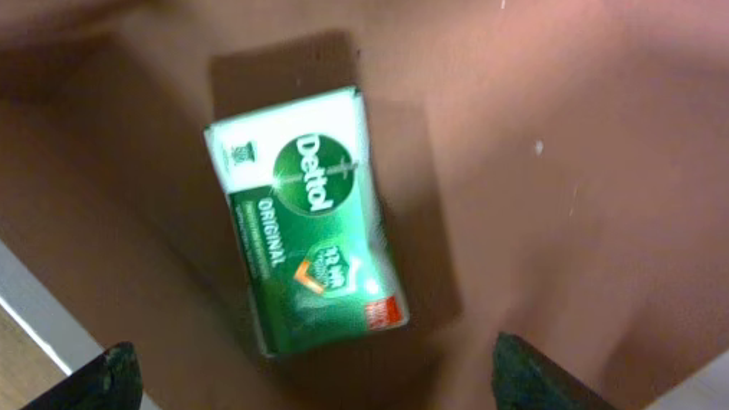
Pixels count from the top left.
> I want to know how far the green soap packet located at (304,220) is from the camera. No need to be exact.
Approximately 0.16 metres.
